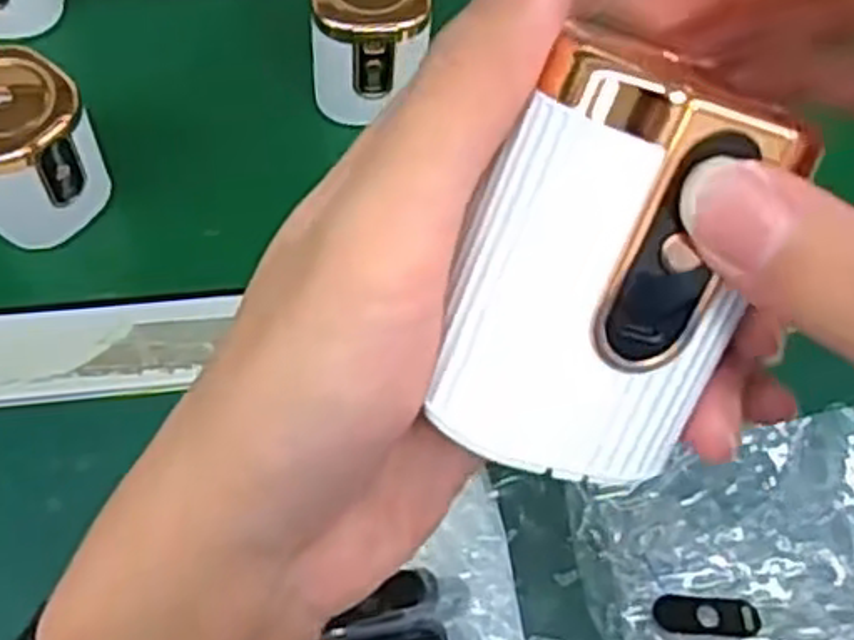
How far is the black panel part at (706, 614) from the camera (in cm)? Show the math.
Edges: (651, 613), (761, 620)
Physical size ≈ 4.2 cm
Size in the image = √((761 − 651)² + (620 − 613)²) = 110 px
Focal length ≈ 1040 px
Distance from the camera = focal length × physical size / size in the image = 1040 × 4.2 / 110 = 39.7 cm
